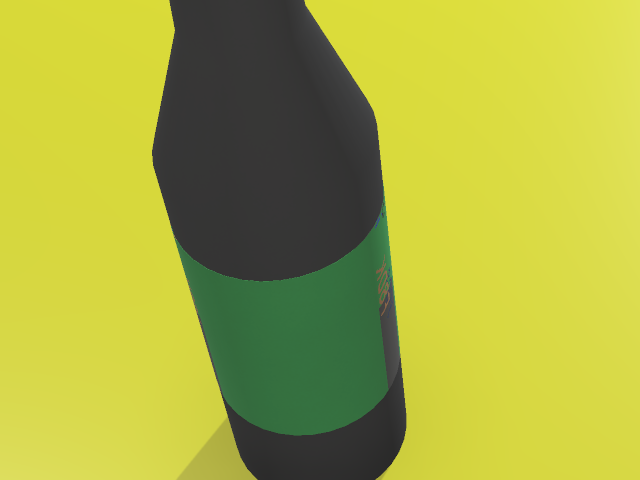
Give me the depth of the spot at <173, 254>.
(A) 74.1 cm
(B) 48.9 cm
B
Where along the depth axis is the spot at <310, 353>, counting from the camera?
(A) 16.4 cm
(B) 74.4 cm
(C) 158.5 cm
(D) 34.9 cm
D
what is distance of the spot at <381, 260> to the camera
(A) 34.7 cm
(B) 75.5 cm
A
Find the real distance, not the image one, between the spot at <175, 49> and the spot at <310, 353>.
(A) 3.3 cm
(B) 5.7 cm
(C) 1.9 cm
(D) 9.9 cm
D
